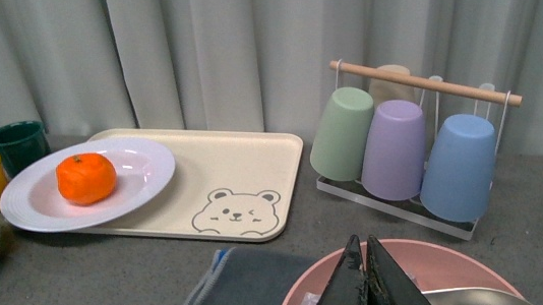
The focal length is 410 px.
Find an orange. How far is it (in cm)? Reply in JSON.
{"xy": [86, 175], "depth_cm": 54.8}
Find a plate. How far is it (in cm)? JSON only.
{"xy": [32, 204], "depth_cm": 54.5}
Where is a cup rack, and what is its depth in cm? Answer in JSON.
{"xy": [412, 210], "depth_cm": 54.1}
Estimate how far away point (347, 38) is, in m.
0.631
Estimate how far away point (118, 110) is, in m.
0.733
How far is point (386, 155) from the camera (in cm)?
47.8
